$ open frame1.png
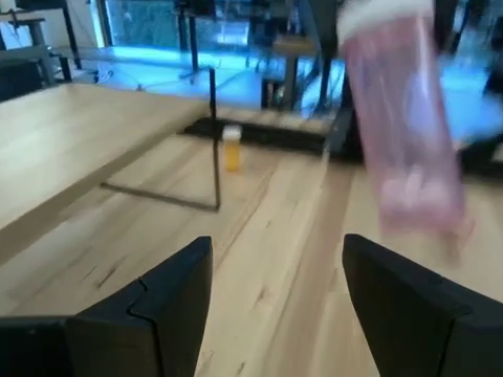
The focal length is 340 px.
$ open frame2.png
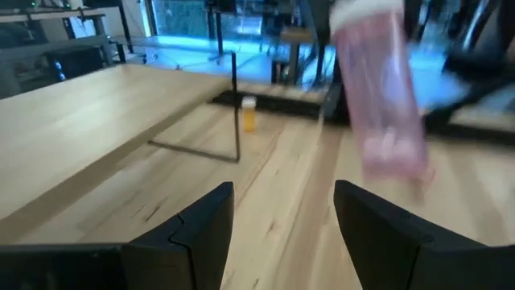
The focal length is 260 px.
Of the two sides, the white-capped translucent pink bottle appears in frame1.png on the right.
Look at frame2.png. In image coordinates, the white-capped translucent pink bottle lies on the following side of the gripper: right.
